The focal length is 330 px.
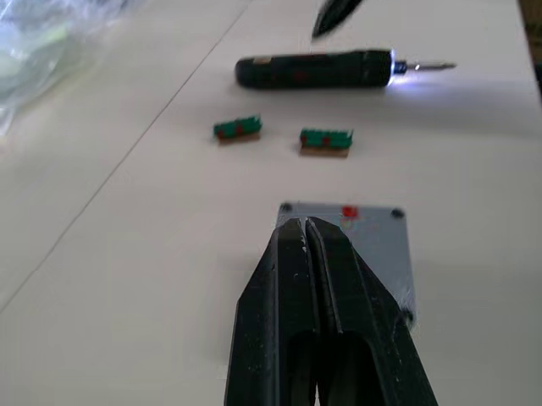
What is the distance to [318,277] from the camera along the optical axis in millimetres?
69

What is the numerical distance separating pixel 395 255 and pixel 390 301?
11.1cm

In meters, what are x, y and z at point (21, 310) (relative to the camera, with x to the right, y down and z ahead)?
(-0.189, 0.083, 0.250)

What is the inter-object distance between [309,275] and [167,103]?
38.4 cm

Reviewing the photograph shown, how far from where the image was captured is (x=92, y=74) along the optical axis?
46.0cm

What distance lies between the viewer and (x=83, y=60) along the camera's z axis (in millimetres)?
484

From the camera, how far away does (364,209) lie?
7.15 inches

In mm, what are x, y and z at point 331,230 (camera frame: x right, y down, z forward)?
(14, 7, 79)

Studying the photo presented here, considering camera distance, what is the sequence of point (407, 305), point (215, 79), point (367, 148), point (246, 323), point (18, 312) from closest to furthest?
point (246, 323) < point (407, 305) < point (18, 312) < point (367, 148) < point (215, 79)

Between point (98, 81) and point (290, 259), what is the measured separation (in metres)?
0.48

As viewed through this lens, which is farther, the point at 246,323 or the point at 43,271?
the point at 43,271

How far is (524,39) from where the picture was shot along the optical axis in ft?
1.30

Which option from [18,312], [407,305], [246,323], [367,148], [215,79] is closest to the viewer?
[246,323]

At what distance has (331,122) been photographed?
343 mm

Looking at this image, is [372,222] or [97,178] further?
[97,178]

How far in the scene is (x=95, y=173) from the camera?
13.28 inches

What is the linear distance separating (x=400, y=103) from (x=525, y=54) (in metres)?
0.17

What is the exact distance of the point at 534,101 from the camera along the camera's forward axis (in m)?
0.33

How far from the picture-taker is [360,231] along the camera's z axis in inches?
6.77

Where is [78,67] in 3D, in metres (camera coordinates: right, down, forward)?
(-0.277, -0.195, 0.474)

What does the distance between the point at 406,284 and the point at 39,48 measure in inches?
20.37

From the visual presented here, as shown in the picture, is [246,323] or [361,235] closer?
[246,323]

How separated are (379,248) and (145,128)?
304 millimetres
